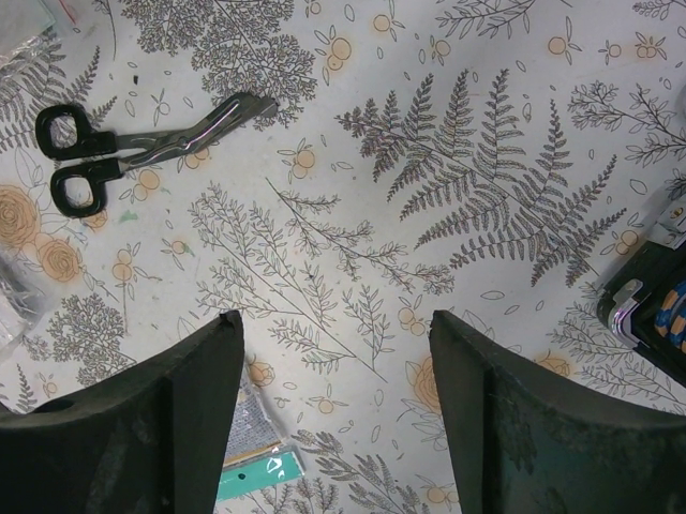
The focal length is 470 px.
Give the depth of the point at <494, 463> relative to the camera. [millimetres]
87 mm
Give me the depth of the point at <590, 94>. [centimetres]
23.4 cm
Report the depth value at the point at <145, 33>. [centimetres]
25.5 cm
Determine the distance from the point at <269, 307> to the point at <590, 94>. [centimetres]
20.7 cm
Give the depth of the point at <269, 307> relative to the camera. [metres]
0.278 m
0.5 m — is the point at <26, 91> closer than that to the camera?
yes
